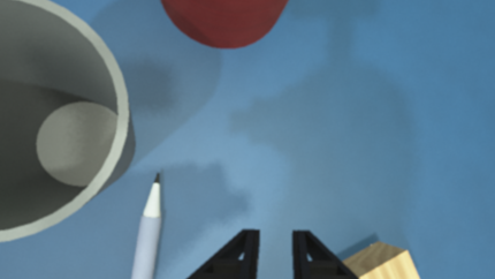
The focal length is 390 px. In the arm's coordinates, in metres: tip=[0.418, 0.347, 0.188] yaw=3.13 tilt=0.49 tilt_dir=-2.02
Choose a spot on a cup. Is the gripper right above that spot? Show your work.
Cup: pixel (12, 114)
Going straight down, the gripper lands at: (230, 206)
Gap right in the image ≈ -0.104 m
Gap up in the image ≈ 0.043 m
Image right, in the arm's axes = (cos(yaw), sin(yaw)) = (cos(3.13), sin(3.13)) = (-1.000, 0.012)
Image up, in the arm's axes = (-sin(yaw), cos(yaw)) = (-0.012, -1.000)
Move = gap right × image right + gap up × image up = -0.104 × (-1.000, 0.012) + 0.043 × (-0.012, -1.000) = (0.103, -0.044) m
Target = tip + move = (0.418, 0.347) + (0.103, -0.044) = (0.521, 0.303) m
Length of the move = √(0.103² + (-0.044)²) = 0.112 m
Lined up (within 0.02 m)? 0.112 ≥ 0.02, so no
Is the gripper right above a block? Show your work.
Block: pixel (390, 278)
Going straight down, the gripper lands at: (230, 206)
Gap right in the image ≈ 0.085 m
Gap up in the image ≈ -0.036 m
Image right, in the arm's axes = (cos(yaw), sin(yaw)) = (cos(3.13), sin(3.13)) = (-1.000, 0.012)
Image up, in the arm's axes = (-sin(yaw), cos(yaw)) = (-0.012, -1.000)
Move = gap right × image right + gap up × image up = 0.085 × (-1.000, 0.012) + (-0.036) × (-0.012, -1.000) = (-0.085, 0.037) m
Target = tip + move = (0.418, 0.347) + (-0.085, 0.037) = (0.333, 0.384) m
Length of the move = √((-0.085)² + 0.037²) = 0.093 m
Lined up (within 0.02 m)? 0.093 ≥ 0.02, so no
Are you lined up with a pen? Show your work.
Pen: pixel (144, 258)
Going straight down, the gripper lands at: (230, 206)
Gap right in the image ≈ -0.045 m
Gap up in the image ≈ -0.027 m
Image right, in the arm's axes = (cos(yaw), sin(yaw)) = (cos(3.13), sin(3.13)) = (-1.000, 0.012)
Image up, in the arm's axes = (-sin(yaw), cos(yaw)) = (-0.012, -1.000)
Move = gap right × image right + gap up × image up = -0.045 × (-1.000, 0.012) + (-0.027) × (-0.012, -1.000) = (0.045, 0.026) m
Target = tip + move = (0.418, 0.347) + (0.045, 0.026) = (0.463, 0.373) m
Length of the move = √(0.045² + 0.026²) = 0.052 m
Lined up (within 0.02 m)? 0.052 ≥ 0.02, so no
